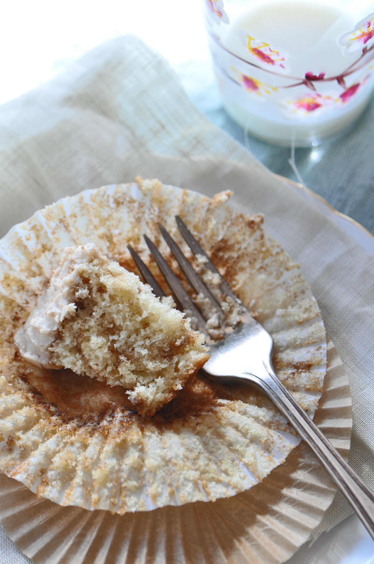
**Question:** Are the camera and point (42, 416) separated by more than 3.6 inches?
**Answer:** yes

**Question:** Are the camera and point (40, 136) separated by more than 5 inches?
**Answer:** yes

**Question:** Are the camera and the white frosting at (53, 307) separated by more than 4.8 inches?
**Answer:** yes

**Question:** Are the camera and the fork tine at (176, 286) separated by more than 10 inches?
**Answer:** no

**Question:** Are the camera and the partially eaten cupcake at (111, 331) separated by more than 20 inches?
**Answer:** no

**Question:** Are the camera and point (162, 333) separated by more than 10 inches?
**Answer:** no

